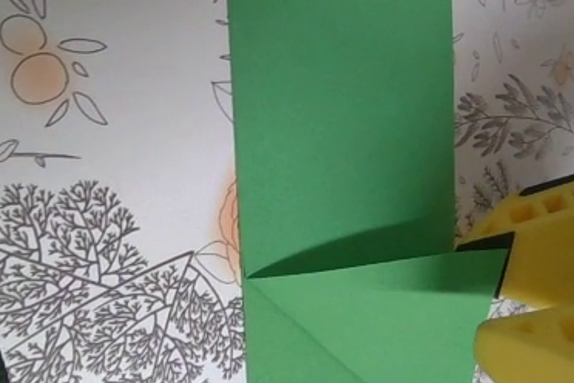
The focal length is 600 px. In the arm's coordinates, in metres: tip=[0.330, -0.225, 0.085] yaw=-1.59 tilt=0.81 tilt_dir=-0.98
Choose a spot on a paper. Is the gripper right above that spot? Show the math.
Paper: at (341, 107)
Where the gripper would land: (109, 278)
Offset right in the image ≈ 0.078 m
Offset up in the image ≈ 0.043 m
Image right, in the arm's axes = (cos(yaw), sin(yaw)) = (cos(-1.59), sin(-1.59)) = (-0.019, -1.000)
Image up, in the arm's axes = (-sin(yaw), cos(yaw)) = (1.000, -0.019)
Move = offset right × image right + offset up × image up = 0.078 × (-0.019, -1.000) + 0.043 × (1.000, -0.019) = (0.042, -0.079) m
New position = tip + move = (0.330, -0.225) + (0.042, -0.079) = (0.372, -0.304) m
Length of the move = √(0.042² + (-0.079)²) = 0.089 m
Lined up (within 0.02 m)? 0.089 ≥ 0.02, so no
